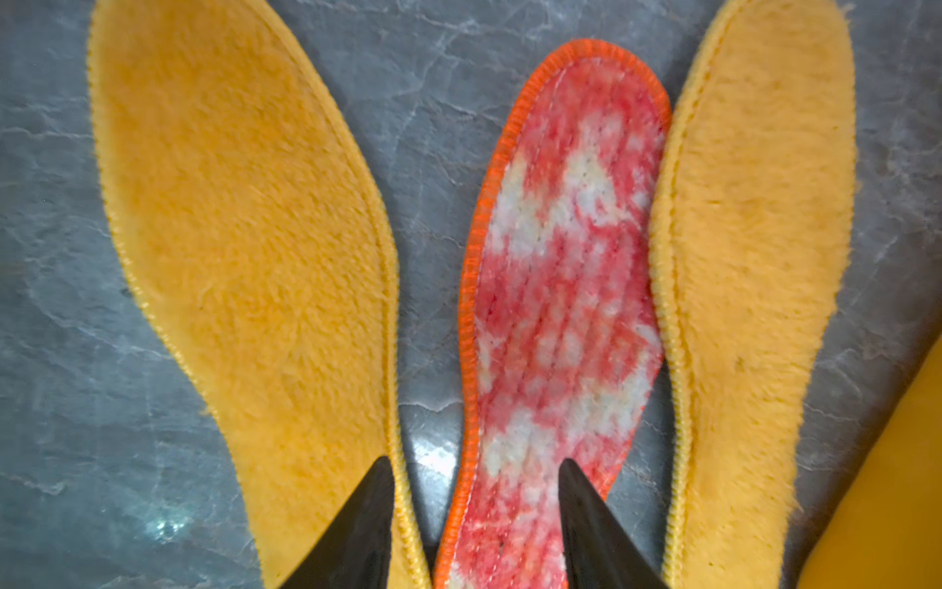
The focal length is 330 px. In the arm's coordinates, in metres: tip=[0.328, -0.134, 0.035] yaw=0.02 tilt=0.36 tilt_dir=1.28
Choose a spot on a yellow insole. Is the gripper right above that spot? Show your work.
Yellow insole: pixel (247, 213)
Where the gripper would land: (474, 444)
Gap right in the image ≈ -0.067 m
Gap up in the image ≈ 0.071 m
Image right, in the arm's axes = (cos(yaw), sin(yaw)) = (cos(0.02), sin(0.02)) = (1.000, 0.020)
Image up, in the arm's axes = (-sin(yaw), cos(yaw)) = (-0.020, 1.000)
Move = gap right × image right + gap up × image up = -0.067 × (1.000, 0.020) + 0.071 × (-0.020, 1.000) = (-0.068, 0.070) m
Target = tip + move = (0.328, -0.134) + (-0.068, 0.070) = (0.260, -0.064) m
Distance to move = √((-0.068)² + 0.070²) = 0.098 m
Lined up (within 0.02 m)? 0.098 ≥ 0.02, so no
